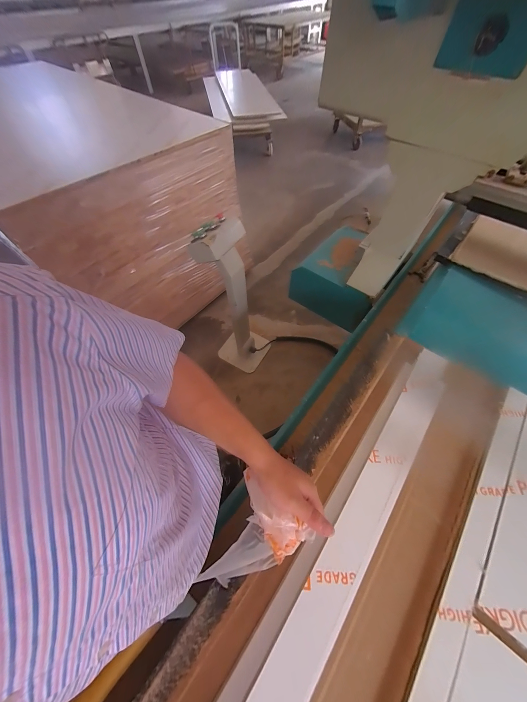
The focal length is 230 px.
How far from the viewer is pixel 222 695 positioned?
32.4 cm

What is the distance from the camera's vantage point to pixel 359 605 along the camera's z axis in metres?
0.374

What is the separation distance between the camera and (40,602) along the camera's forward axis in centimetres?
13.7

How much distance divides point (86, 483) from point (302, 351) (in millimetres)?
1515

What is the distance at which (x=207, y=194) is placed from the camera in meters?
1.434

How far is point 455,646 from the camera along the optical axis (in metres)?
0.339

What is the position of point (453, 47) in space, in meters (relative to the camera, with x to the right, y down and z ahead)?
(0.393, -0.628, 0.475)

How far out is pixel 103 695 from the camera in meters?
0.346

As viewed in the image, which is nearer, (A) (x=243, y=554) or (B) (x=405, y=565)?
(A) (x=243, y=554)

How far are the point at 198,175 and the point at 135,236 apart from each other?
514mm

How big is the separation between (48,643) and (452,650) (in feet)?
1.703

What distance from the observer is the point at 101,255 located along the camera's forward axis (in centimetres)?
116.7

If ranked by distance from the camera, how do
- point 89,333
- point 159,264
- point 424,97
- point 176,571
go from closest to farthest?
point 89,333 < point 176,571 < point 424,97 < point 159,264

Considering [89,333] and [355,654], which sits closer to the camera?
[89,333]

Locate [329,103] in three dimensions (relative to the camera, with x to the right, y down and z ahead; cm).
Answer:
(19.0, -71.7, 66.6)

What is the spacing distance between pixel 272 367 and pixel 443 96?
1.305 meters

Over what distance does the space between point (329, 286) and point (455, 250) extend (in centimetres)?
44.5

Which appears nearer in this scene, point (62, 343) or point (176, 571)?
point (62, 343)

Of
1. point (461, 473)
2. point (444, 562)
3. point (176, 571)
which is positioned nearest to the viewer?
point (176, 571)

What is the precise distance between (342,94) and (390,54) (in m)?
0.137

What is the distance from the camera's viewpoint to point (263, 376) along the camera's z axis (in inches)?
60.46

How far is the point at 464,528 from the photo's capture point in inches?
16.18

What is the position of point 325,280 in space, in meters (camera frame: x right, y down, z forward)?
(0.248, -0.287, 0.928)
